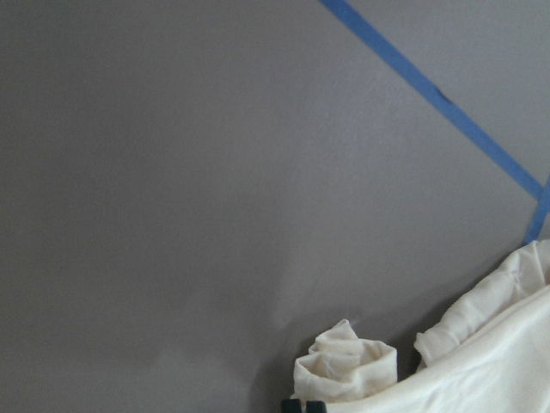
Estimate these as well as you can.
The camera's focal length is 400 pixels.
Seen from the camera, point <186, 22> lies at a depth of 6.6 inches.
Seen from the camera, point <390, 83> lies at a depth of 8.1 inches.
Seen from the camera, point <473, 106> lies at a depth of 8.9 inches.
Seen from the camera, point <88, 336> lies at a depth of 6.1 inches.
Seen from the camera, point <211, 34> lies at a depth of 6.8 inches.
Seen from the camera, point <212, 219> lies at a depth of 6.7 inches.
